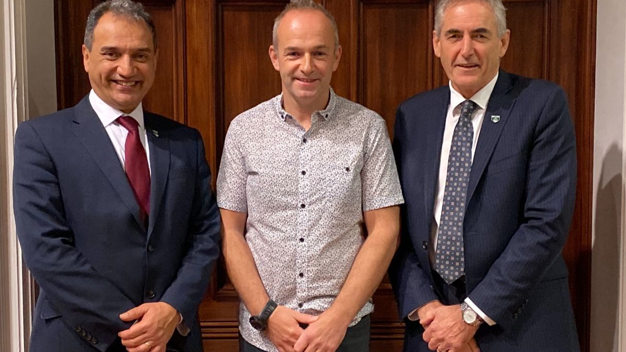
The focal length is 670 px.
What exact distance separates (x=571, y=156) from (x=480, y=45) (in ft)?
1.32

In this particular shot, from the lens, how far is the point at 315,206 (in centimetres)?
189

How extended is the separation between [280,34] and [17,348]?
1268 mm

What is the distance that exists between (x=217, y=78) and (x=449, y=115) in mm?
896

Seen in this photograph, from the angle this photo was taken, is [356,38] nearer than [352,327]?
No

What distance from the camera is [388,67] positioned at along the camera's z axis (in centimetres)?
246

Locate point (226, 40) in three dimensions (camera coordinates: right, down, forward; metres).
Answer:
(-0.31, -0.49, 2.45)

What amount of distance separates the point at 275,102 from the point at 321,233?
0.42 m

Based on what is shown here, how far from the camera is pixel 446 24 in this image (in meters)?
1.90

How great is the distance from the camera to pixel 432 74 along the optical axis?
245 centimetres

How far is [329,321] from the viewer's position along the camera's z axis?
184 centimetres

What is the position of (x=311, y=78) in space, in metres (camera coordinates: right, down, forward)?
(0.00, -0.27, 1.87)

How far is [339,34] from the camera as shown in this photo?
8.08ft

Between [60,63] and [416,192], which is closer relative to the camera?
[416,192]

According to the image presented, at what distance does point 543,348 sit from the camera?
6.14 feet

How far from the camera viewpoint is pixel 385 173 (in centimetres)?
194

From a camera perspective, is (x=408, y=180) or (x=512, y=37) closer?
(x=408, y=180)

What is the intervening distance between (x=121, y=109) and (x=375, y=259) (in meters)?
0.82

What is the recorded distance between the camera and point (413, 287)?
6.33ft

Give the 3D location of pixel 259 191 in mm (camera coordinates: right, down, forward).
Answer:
(-151, 44, 1914)

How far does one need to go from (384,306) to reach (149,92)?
1.17 meters
